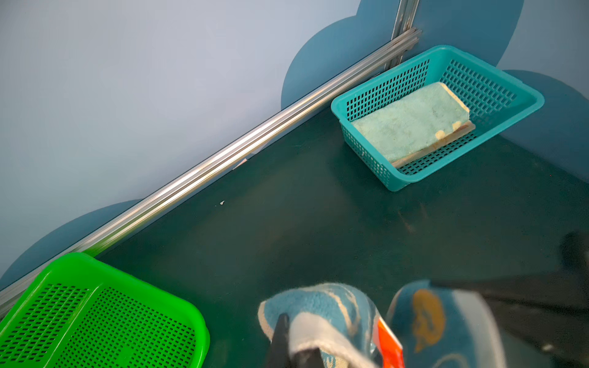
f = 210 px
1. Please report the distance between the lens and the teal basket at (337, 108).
It's about 0.486 metres away.
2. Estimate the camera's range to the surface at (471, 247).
About 0.401 metres from the camera.
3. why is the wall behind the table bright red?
It isn't red, it's pale blue-grey with darker blue shapes
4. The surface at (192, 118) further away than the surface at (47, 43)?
yes
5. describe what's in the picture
A gripper is over a dark green surface with two plastic baskets, one of them holding a pale green block-like item, and a patterned blue fabric item near the jaws.
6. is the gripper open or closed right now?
Looks open, jaws apart
